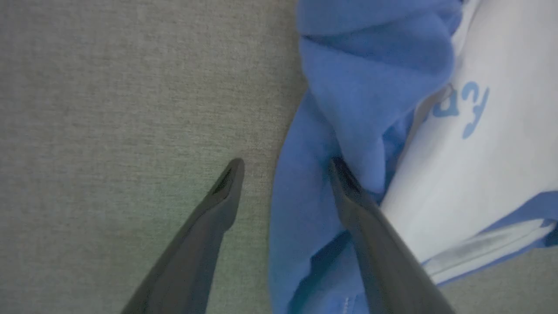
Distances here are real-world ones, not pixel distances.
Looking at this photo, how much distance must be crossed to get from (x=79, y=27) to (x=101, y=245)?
11.4 centimetres

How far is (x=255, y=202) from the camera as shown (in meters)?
0.117

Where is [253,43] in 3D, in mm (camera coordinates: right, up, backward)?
(-13, 55, -113)

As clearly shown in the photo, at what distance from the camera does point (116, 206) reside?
0.110 m

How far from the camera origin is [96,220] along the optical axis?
10.9 cm

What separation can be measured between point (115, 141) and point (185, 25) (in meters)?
0.070

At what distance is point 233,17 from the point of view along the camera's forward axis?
11.1 centimetres

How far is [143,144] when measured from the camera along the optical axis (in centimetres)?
10.9

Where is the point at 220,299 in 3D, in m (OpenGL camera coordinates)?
(-0.033, -0.087, -0.121)

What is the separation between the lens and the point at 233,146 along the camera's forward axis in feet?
0.374

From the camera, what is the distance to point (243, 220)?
0.384ft

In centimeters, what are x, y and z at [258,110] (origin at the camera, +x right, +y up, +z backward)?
(-1.1, 2.0, -11.4)

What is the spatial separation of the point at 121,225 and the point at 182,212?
3.3 centimetres

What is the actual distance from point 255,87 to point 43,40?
111 mm

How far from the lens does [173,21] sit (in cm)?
10.8

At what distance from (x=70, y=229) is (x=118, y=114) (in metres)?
0.066

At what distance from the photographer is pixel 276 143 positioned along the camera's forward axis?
116 mm
